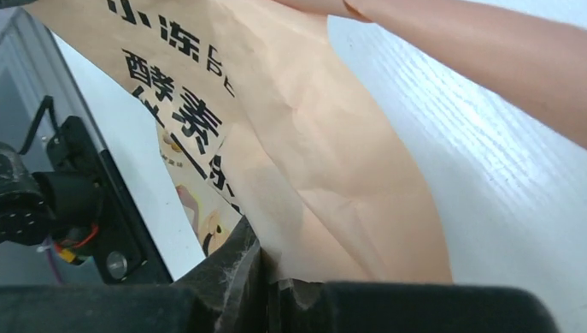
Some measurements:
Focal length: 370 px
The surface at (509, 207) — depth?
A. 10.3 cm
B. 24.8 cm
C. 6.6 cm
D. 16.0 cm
B
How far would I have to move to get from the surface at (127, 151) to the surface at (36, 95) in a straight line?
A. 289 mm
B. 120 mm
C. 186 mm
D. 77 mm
C
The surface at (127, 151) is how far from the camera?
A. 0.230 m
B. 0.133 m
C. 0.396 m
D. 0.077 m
C
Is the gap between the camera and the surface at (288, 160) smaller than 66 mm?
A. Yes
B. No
B
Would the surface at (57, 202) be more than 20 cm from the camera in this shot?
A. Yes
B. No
A
